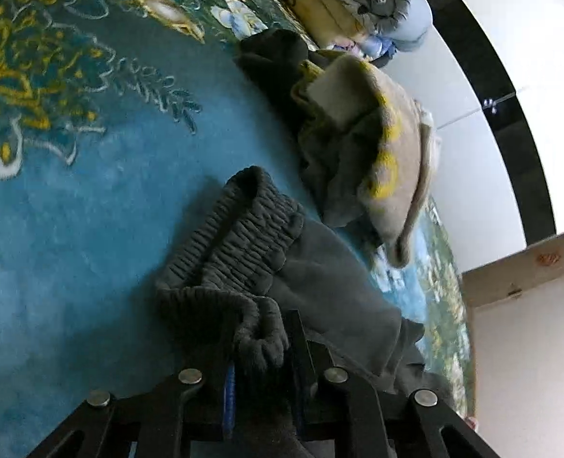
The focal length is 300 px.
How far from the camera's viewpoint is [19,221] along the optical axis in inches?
4.23

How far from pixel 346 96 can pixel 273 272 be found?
0.831ft

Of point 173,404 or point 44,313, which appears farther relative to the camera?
point 44,313

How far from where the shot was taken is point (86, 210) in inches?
5.63

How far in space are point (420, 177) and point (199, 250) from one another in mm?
307

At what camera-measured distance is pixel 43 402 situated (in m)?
0.088

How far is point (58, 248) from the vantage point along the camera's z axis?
12.3 cm

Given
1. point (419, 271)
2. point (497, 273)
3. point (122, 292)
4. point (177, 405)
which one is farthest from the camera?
point (497, 273)

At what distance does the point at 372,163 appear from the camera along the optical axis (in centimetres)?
30.6

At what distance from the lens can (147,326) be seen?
0.490 ft

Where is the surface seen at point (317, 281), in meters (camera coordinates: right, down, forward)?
(0.021, 0.031, 0.177)

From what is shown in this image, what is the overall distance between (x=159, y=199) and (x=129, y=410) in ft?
0.500

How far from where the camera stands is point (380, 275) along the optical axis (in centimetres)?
46.9

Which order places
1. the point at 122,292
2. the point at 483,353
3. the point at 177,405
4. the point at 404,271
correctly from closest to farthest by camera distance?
1. the point at 177,405
2. the point at 122,292
3. the point at 404,271
4. the point at 483,353

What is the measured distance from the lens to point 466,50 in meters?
2.770

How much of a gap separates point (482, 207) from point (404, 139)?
5.837 ft

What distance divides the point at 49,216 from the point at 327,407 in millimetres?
156

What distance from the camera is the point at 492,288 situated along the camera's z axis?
272.5 cm

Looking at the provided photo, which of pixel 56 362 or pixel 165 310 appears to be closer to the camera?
pixel 56 362

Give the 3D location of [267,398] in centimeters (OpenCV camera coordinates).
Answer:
(-0.5, 6.5, 10.1)

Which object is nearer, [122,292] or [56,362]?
[56,362]

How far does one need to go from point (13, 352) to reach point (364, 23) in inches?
37.77

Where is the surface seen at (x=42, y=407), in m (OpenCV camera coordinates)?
(-0.112, 0.084, 0.086)
